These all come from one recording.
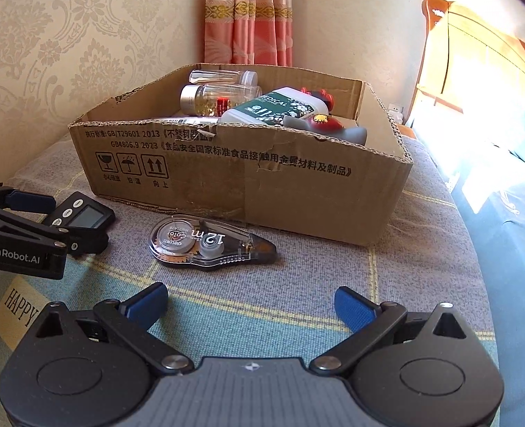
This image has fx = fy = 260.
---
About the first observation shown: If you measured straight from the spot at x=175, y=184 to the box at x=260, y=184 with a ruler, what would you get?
A string stretched from the spot at x=175, y=184 to the box at x=260, y=184 would measure 6.3 cm.
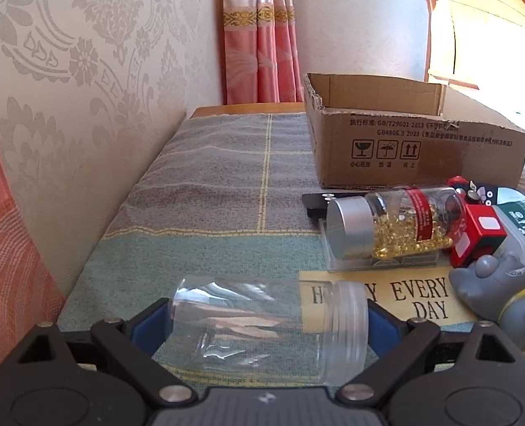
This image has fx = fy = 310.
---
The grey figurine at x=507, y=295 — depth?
Seen from the camera, the grey figurine at x=507, y=295 lies at a depth of 13.8 cm.
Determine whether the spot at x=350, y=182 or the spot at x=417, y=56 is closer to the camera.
Of the spot at x=350, y=182 and the spot at x=417, y=56, nearest the camera position is the spot at x=350, y=182.
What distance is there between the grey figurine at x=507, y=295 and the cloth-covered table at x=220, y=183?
Between the grey figurine at x=507, y=295 and the cloth-covered table at x=220, y=183, the distance is 26.6 cm.
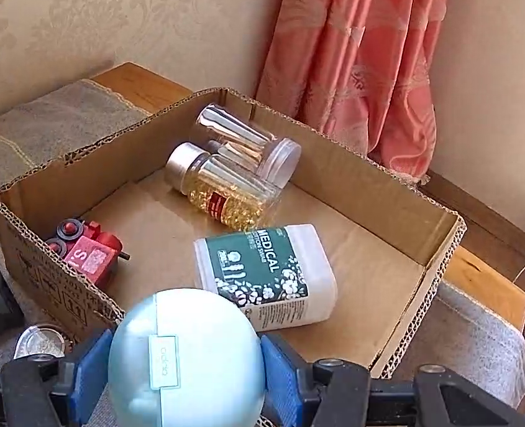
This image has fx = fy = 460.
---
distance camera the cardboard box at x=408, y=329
From the lens, the cardboard box at x=408, y=329 is about 26.0 cm away.
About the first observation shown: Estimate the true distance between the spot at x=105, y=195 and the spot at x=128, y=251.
The estimated distance from the spot at x=128, y=251 to the spot at x=105, y=195 is 7.2 cm.
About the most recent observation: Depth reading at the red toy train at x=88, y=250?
The red toy train at x=88, y=250 is at a depth of 28.9 cm.
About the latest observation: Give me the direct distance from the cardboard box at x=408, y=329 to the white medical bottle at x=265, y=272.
Taking depth into account, the cardboard box at x=408, y=329 and the white medical bottle at x=265, y=272 are 9.5 cm apart.
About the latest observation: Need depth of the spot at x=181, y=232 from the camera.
The picture puts the spot at x=181, y=232 at a depth of 35.2 cm.
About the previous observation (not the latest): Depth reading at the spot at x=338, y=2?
The camera's distance to the spot at x=338, y=2 comes out to 120.1 cm.
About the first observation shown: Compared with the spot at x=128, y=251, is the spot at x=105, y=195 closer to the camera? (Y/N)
N
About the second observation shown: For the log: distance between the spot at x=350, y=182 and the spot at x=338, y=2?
The estimated distance from the spot at x=338, y=2 to the spot at x=350, y=182 is 137.4 cm.
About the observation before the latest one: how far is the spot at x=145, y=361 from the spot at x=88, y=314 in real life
Going straight from the spot at x=88, y=314 to the spot at x=145, y=361 covers 14.7 cm.
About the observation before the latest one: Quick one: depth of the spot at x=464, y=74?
From the lens, the spot at x=464, y=74 is about 115.9 cm away.
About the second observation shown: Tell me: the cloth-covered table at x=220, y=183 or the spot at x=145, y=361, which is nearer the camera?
Between the cloth-covered table at x=220, y=183 and the spot at x=145, y=361, the one closer to the camera is the spot at x=145, y=361.
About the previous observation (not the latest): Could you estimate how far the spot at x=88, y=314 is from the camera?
The depth of the spot at x=88, y=314 is 18.2 cm.
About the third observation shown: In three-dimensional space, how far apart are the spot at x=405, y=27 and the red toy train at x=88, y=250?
Straight-line distance, the spot at x=405, y=27 to the red toy train at x=88, y=250: 90.1 cm.
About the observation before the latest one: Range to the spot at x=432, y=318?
The camera sees the spot at x=432, y=318 at a depth of 16.8 cm.
